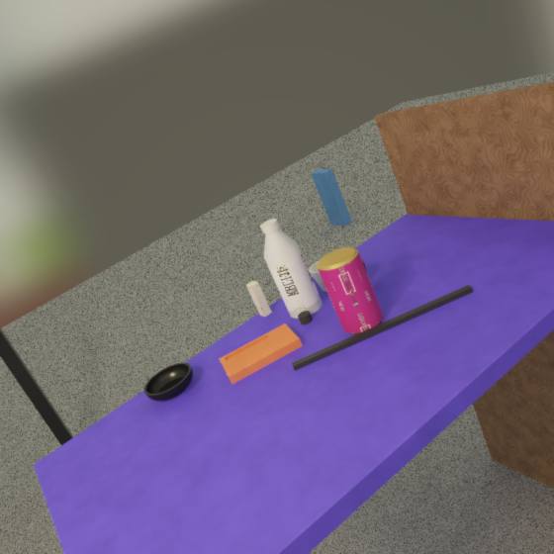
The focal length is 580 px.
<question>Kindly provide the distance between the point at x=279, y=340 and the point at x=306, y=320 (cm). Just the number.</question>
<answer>7.1</answer>
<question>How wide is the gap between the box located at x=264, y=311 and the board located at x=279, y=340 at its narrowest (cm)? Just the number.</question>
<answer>9.6</answer>
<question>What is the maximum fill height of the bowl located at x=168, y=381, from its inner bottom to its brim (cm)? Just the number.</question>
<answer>2.0</answer>
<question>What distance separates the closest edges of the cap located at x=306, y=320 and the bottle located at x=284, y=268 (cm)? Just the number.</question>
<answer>0.8</answer>
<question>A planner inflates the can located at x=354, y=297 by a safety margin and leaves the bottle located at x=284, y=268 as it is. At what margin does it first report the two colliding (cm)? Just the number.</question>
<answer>9.4</answer>
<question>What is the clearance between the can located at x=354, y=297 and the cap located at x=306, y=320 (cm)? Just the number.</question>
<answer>7.7</answer>
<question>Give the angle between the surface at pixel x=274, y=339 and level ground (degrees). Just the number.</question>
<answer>0</answer>
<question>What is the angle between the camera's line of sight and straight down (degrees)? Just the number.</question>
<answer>70</answer>
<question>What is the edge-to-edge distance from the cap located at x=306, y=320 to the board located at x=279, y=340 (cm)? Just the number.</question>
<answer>2.5</answer>
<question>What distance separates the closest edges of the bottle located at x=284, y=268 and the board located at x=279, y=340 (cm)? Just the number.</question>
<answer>3.7</answer>
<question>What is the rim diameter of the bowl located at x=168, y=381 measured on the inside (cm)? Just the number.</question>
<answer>7.8</answer>
